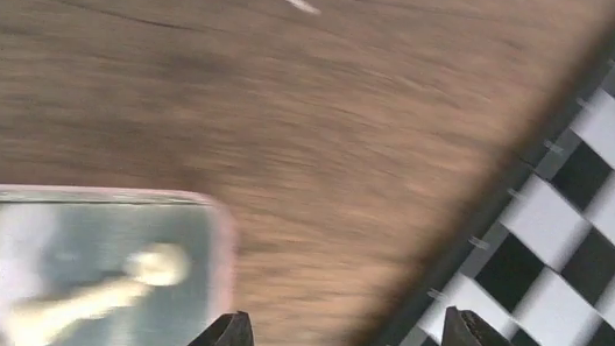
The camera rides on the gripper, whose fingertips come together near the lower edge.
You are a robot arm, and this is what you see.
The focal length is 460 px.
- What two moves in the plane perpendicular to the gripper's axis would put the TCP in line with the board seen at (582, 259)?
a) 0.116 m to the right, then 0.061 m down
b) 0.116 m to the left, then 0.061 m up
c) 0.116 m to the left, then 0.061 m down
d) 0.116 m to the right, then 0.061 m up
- a
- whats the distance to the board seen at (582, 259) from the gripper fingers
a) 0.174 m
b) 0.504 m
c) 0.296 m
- a
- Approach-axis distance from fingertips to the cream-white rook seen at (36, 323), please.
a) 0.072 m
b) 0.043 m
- a
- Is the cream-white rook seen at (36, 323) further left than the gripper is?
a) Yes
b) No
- a
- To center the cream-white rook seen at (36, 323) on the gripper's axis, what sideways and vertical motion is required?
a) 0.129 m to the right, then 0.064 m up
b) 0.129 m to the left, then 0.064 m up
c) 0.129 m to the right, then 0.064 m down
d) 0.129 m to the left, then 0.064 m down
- d
